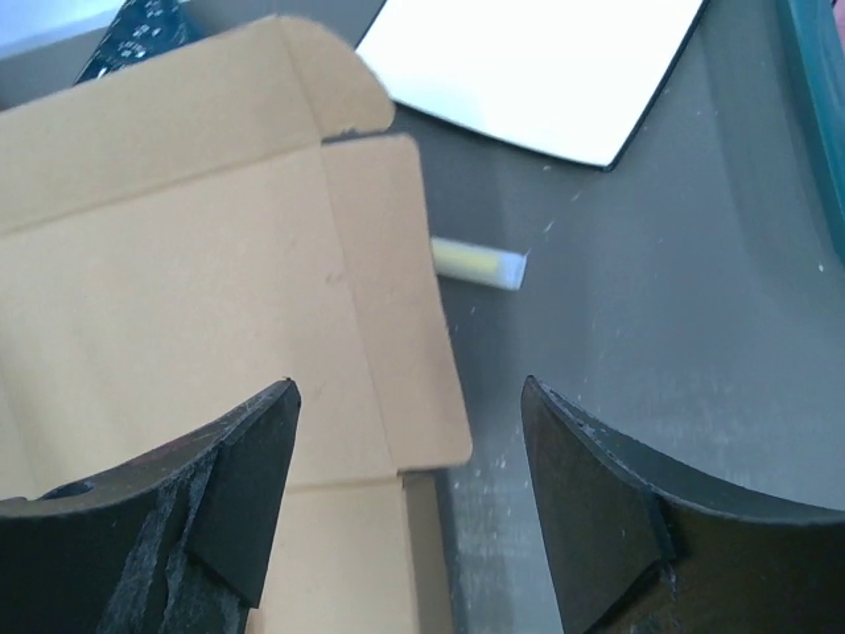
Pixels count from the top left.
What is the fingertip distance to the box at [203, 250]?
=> approx. 19.1 centimetres
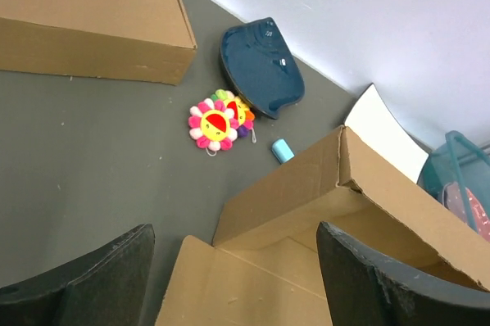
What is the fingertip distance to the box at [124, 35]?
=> approx. 27.2 centimetres
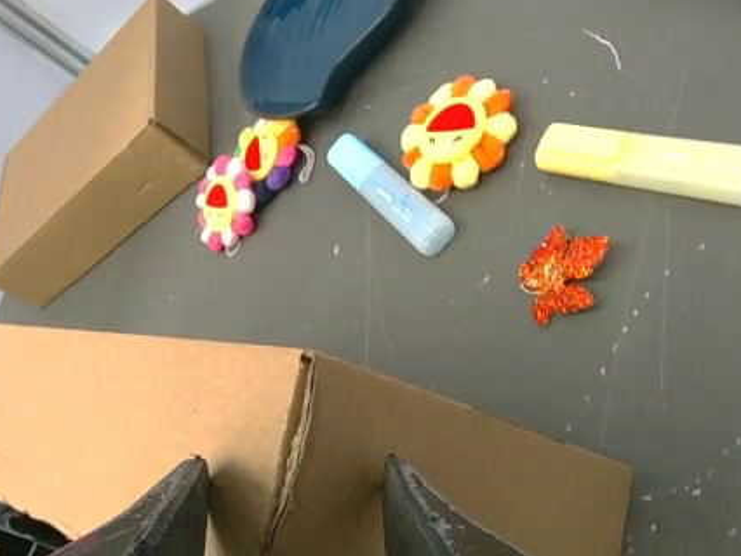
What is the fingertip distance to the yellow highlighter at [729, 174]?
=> approx. 22.8 centimetres
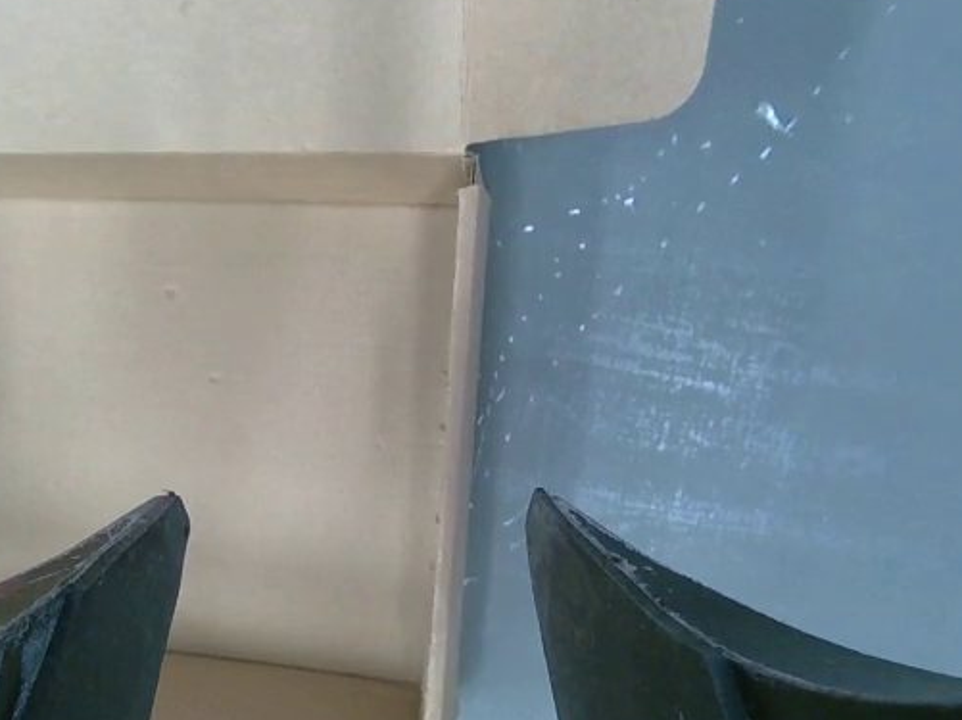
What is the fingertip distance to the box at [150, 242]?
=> approx. 17.0 centimetres
